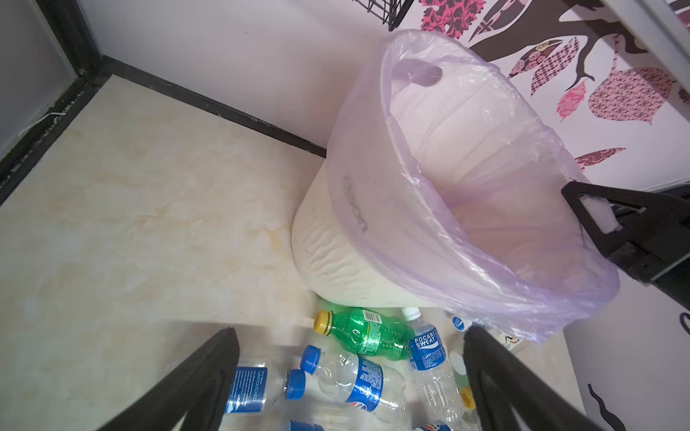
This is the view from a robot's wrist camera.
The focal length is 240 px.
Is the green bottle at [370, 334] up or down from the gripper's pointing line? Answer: It's down in the gripper's frame.
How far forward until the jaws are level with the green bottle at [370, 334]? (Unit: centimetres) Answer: About 17.5 cm, forward only.
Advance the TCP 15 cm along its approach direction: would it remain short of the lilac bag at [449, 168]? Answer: yes
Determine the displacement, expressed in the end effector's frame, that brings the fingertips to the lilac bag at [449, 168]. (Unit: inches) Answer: The gripper should go 6.2 in right, 1.2 in down and 11.4 in forward.
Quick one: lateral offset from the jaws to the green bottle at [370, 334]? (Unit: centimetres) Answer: Probably 3.4 cm right.
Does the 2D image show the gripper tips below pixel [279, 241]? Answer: Yes.
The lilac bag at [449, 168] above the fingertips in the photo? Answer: Yes.
